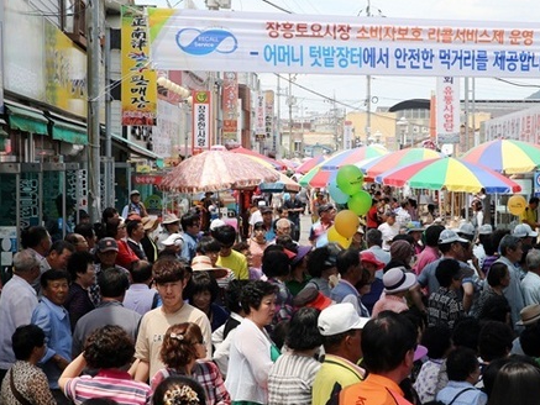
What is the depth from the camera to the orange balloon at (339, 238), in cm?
1383.6
